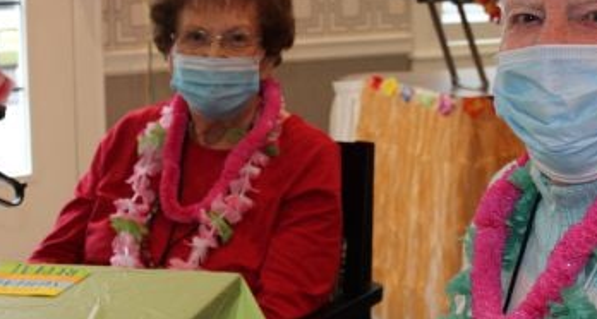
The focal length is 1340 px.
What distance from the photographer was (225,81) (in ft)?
7.89

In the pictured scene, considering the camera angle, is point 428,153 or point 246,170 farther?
point 428,153

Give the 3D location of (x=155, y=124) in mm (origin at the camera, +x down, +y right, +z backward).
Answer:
(-65, -264, -2482)

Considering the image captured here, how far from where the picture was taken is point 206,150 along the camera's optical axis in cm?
248

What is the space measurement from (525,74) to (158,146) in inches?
40.8

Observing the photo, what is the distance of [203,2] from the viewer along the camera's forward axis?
96.4 inches

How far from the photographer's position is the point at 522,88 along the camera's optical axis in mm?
1575

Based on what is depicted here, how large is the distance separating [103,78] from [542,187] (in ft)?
9.84

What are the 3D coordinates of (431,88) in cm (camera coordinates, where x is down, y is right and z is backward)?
(-22, 40, -407)

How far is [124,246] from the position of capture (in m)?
2.38

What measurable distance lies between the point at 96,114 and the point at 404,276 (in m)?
1.17

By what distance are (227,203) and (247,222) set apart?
0.05 m

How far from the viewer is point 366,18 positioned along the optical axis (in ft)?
17.0

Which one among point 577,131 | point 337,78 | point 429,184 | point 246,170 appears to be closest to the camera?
point 577,131

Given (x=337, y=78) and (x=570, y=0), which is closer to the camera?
(x=570, y=0)

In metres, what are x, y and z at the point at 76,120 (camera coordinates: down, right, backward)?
(-0.13, -0.73, -4.42)

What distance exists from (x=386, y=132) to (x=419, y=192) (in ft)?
0.90

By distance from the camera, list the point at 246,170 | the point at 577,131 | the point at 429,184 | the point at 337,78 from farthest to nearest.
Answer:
the point at 337,78 > the point at 429,184 > the point at 246,170 > the point at 577,131

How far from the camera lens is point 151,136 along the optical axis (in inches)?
96.7

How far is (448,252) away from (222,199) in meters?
1.69

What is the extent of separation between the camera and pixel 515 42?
159 centimetres

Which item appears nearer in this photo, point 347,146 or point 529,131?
point 529,131

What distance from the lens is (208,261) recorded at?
2337 millimetres
